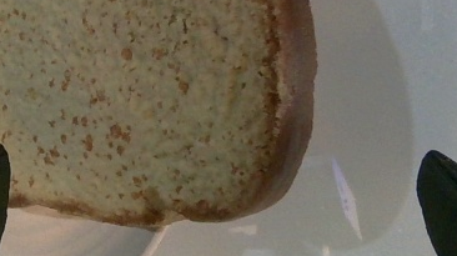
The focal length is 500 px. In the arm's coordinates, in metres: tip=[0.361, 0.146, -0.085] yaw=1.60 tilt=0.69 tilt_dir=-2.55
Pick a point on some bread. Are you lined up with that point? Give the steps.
Bread: pixel (131, 26)
Going straight down, the gripper lands at: (231, 156)
Error right in the image ≈ -0.030 m
Error up in the image ≈ 0.031 m
Image right, in the arm's axes = (cos(yaw), sin(yaw)) = (cos(1.60), sin(1.60)) = (-0.029, 1.000)
Image up, in the arm's axes = (-sin(yaw), cos(yaw)) = (-1.000, -0.029)
Move = error right × image right + error up × image up = -0.030 × (-0.029, 1.000) + 0.031 × (-1.000, -0.029) = (-0.030, -0.031) m
New position = tip + move = (0.361, 0.146) + (-0.030, -0.031) = (0.331, 0.115) m
Length of the move = √((-0.030)² + (-0.031)²) = 0.043 m
Lined up (within 0.02 m)? 0.043 ≥ 0.02, so no
